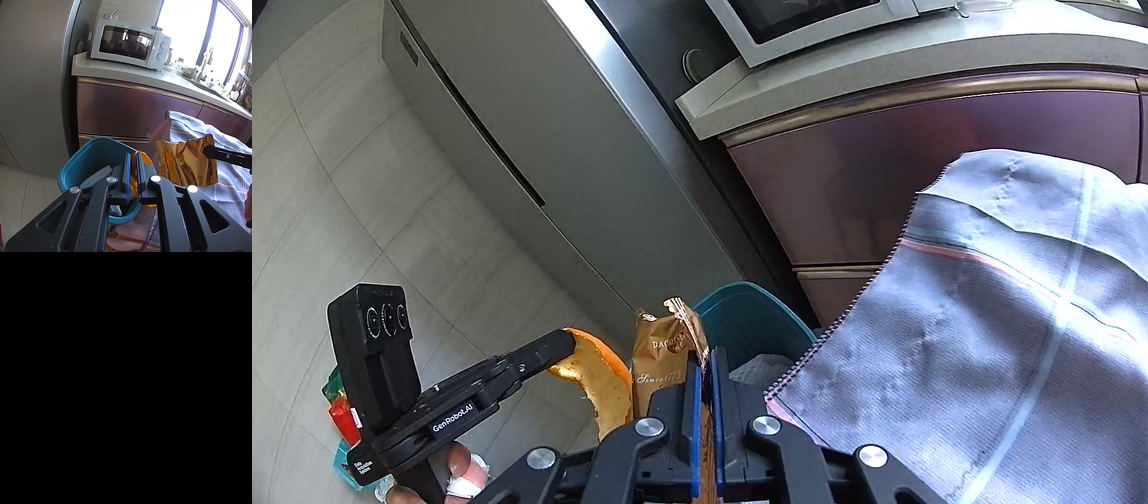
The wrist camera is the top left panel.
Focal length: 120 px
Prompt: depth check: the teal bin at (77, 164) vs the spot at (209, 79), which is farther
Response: The spot at (209, 79).

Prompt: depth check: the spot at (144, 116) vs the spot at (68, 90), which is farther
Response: The spot at (144, 116).

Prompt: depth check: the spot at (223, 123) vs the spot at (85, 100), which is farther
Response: The spot at (223, 123).

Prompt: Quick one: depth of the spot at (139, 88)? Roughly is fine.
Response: Approximately 520 millimetres.

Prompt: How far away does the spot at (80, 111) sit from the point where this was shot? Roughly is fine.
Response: Approximately 552 millimetres.

